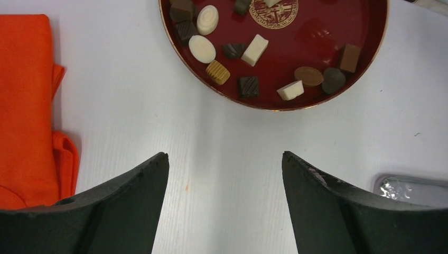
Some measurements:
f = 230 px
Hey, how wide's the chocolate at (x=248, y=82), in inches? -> 1.0
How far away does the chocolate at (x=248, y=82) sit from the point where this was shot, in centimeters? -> 29.1
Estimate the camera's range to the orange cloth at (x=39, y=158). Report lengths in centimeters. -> 26.5
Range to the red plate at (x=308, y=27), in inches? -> 12.5
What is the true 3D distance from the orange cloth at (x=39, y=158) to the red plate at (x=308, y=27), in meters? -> 0.380
